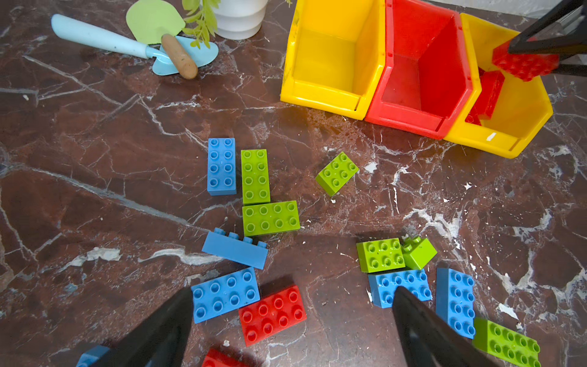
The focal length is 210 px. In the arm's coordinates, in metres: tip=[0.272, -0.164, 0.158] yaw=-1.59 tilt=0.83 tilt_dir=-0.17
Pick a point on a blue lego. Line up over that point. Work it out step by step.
Blue lego: at (455, 298)
Spot straight below the gripper: (268, 279)
Error right in the picture ≈ 0.218 m
Error up in the picture ≈ -0.022 m
Picture right, in the arm's axes = (cos(yaw), sin(yaw)) = (cos(-1.59), sin(-1.59)) = (-0.019, -1.000)
Picture up, in the arm's axes = (-sin(yaw), cos(yaw)) = (1.000, -0.019)
Move = error right × picture right + error up × picture up = 0.218 × (-0.019, -1.000) + (-0.022) × (1.000, -0.019) = (-0.026, -0.218) m
Target = tip + move = (0.272, -0.164) + (-0.026, -0.218) = (0.246, -0.382) m
Distance to move = √((-0.026)² + (-0.218)²) = 0.220 m
Already lined up (within 0.02 m)? 0.220 ≥ 0.02, so no
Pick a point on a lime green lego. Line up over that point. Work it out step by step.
Lime green lego: at (341, 168)
Spot straight below the gripper: (268, 279)
Error right in the picture ≈ 0.088 m
Error up in the picture ≈ 0.124 m
Picture right, in the arm's axes = (cos(yaw), sin(yaw)) = (cos(-1.59), sin(-1.59)) = (-0.019, -1.000)
Picture up, in the arm's axes = (-sin(yaw), cos(yaw)) = (1.000, -0.019)
Move = error right × picture right + error up × picture up = 0.088 × (-0.019, -1.000) + 0.124 × (1.000, -0.019) = (0.122, -0.090) m
Target = tip + move = (0.272, -0.164) + (0.122, -0.090) = (0.394, -0.254) m
Distance to move = √(0.122² + (-0.090)²) = 0.152 m
Already lined up (within 0.02 m)? 0.152 ≥ 0.02, so no
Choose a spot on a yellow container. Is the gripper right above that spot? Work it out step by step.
Yellow container: at (335, 56)
Spot straight below the gripper: (268, 279)
Error right in the picture ≈ 0.099 m
Error up in the picture ≈ 0.322 m
Picture right, in the arm's axes = (cos(yaw), sin(yaw)) = (cos(-1.59), sin(-1.59)) = (-0.019, -1.000)
Picture up, in the arm's axes = (-sin(yaw), cos(yaw)) = (1.000, -0.019)
Move = error right × picture right + error up × picture up = 0.099 × (-0.019, -1.000) + 0.322 × (1.000, -0.019) = (0.320, -0.105) m
Target = tip + move = (0.272, -0.164) + (0.320, -0.105) = (0.592, -0.269) m
Distance to move = √(0.320² + (-0.105)²) = 0.337 m
Lined up (within 0.02 m)? 0.337 ≥ 0.02, so no
